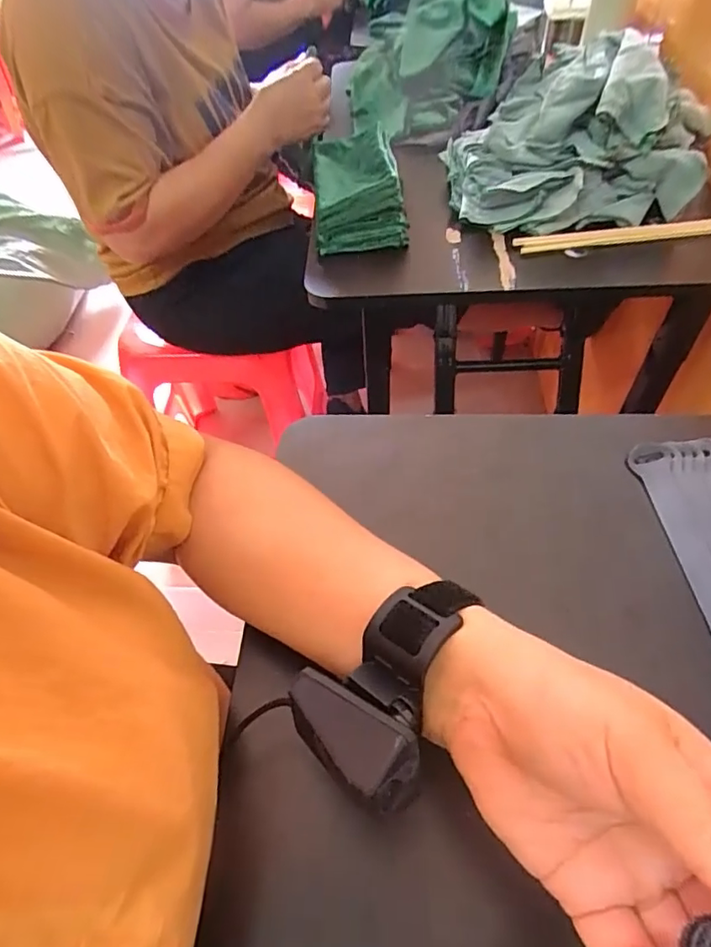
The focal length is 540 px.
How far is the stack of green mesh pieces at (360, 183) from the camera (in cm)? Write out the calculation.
Endpoints: (365, 129), (365, 253)
Actual span ≈ 15.2 cm
Span in pixels = 253 - 129 = 124 px
Depth = focal length * actual span / span in pixels = 540 * 15.2 / 124 = 66.2 cm
